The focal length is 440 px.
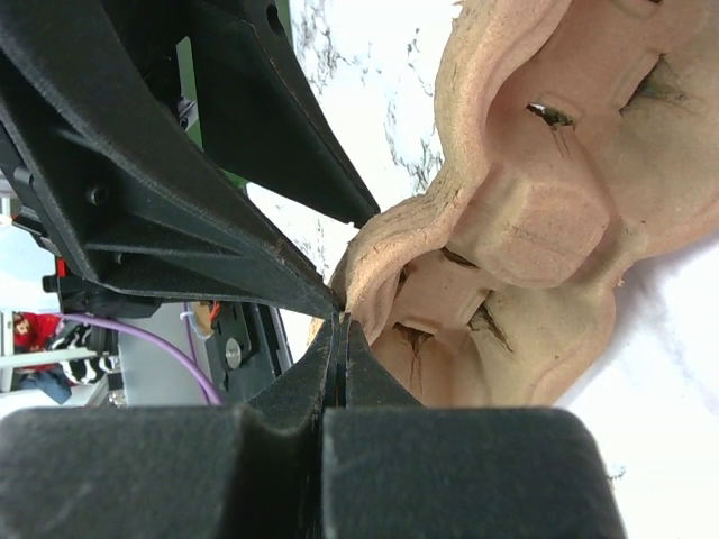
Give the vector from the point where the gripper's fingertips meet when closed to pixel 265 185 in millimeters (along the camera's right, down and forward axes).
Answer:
(-33, -55, 31)

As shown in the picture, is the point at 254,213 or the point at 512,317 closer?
the point at 254,213

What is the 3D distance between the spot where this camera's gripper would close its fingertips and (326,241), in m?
0.183

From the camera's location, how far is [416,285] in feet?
0.625

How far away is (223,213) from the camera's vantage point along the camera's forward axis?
0.119 metres

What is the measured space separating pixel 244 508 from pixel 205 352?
491 millimetres

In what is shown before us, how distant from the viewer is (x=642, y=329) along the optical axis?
173 mm

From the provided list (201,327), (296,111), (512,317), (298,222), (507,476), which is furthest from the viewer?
(201,327)

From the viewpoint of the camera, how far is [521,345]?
0.614 ft

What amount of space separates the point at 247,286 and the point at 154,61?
0.243ft

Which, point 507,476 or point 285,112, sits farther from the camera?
point 285,112

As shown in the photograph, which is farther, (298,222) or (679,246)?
(298,222)

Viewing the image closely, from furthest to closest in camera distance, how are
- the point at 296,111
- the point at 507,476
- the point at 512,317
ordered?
1. the point at 512,317
2. the point at 296,111
3. the point at 507,476

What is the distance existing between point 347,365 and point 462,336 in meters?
0.124

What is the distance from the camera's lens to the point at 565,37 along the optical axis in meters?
0.136

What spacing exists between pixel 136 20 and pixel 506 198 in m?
0.115

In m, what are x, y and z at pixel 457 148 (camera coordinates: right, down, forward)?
(0.026, -0.034, 0.120)

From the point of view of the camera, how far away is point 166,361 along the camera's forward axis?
59.5 centimetres

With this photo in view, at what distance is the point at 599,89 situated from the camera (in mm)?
147

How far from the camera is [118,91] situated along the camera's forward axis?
91 millimetres

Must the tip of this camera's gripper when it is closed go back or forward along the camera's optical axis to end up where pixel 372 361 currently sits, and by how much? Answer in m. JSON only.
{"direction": "back", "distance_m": 0.044}

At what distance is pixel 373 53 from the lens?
0.931 feet

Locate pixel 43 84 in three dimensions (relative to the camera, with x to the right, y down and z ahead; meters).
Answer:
(-0.057, -0.033, 0.078)

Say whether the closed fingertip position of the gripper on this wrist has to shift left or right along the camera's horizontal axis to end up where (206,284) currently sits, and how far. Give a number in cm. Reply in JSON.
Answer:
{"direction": "left", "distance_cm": 4.7}

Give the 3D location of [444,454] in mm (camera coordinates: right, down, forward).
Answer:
(6, 13, 32)

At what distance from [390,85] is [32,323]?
6.931 ft

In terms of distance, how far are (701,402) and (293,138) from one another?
0.176m
